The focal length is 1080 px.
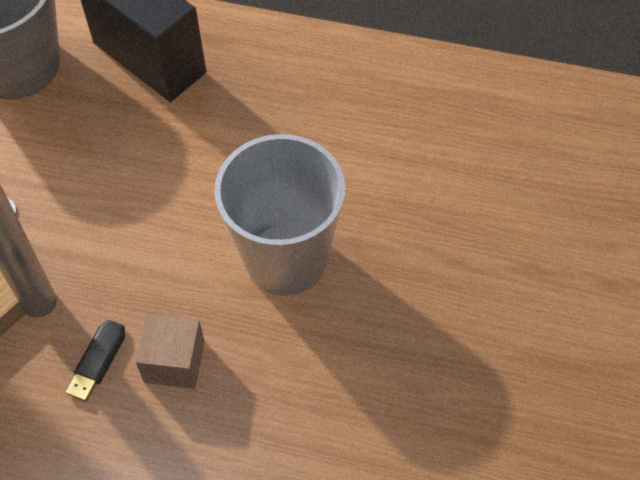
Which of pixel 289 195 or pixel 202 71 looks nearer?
pixel 289 195

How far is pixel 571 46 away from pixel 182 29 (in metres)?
0.555

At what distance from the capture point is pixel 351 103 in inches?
27.43

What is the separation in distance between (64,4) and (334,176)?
0.897 ft

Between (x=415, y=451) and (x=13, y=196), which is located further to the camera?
(x=13, y=196)

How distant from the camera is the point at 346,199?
661mm

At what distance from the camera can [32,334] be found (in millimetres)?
619

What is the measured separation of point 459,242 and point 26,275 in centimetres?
24.9

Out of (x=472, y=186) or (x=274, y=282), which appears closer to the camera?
(x=274, y=282)

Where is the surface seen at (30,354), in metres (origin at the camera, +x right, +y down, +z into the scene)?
(-0.164, 0.065, 0.613)

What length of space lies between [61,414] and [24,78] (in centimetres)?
22.0

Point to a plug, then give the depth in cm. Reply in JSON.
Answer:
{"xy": [96, 359], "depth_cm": 60.3}

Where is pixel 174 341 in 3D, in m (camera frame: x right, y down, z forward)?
(-0.078, 0.055, 0.584)

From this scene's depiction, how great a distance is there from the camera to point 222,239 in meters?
0.648

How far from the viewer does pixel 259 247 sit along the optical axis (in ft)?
1.848

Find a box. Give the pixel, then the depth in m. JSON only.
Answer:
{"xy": [150, 40], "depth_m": 0.651}

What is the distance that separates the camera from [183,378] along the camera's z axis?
0.590 m

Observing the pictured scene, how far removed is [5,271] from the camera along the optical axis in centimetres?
57.6

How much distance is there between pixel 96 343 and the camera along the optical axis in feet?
1.994
